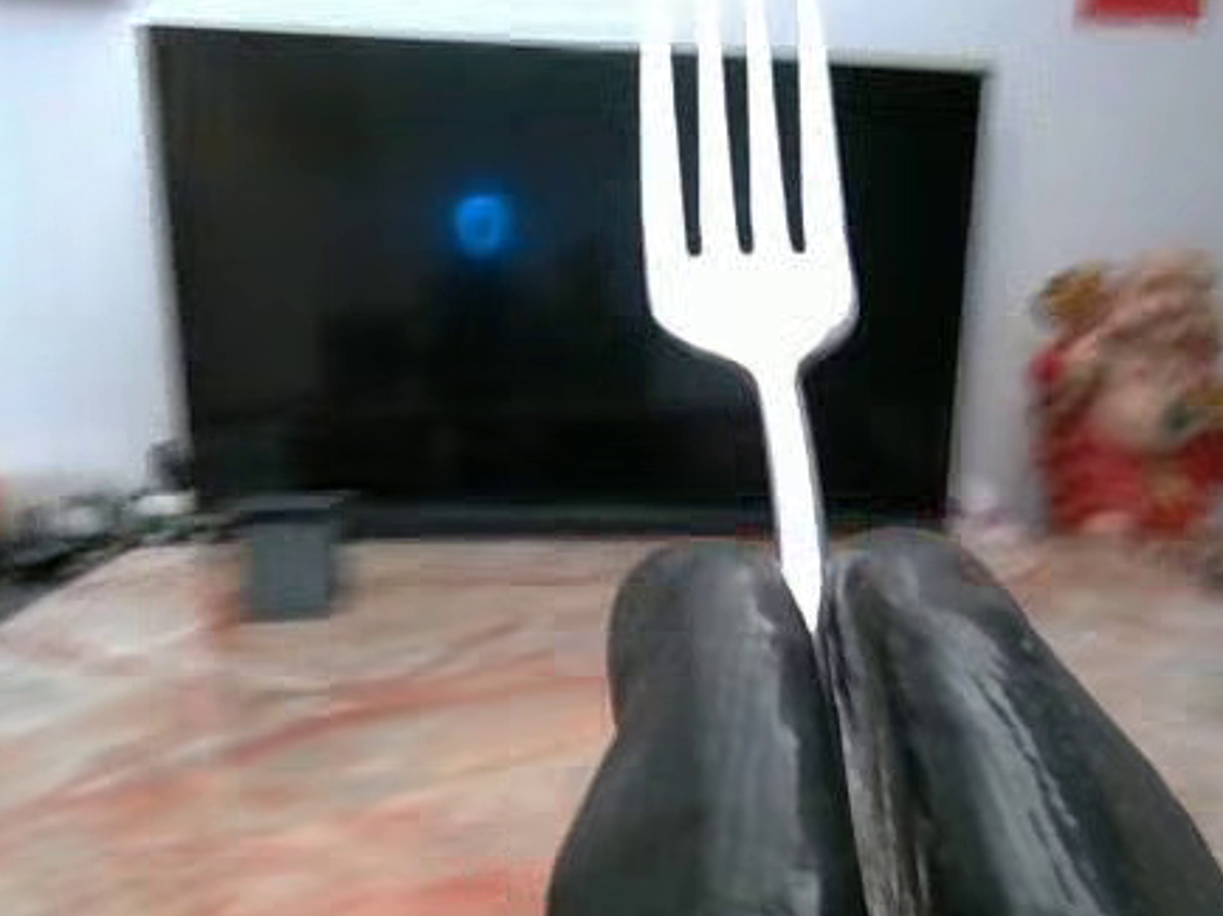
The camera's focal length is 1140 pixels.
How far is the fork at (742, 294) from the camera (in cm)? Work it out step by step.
Actual span ≈ 2.4 cm
Edge pixels: (649, 306), (853, 281)
Apparent span = √((853 - 649)² + (306 - 281)²) = 206 px
Depth = focal length × actual span / apparent span = 1140 × 2.4 / 206 = 13.3 cm
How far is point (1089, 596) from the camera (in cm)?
84.6
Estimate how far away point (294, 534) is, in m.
0.771
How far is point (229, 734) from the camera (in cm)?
55.6
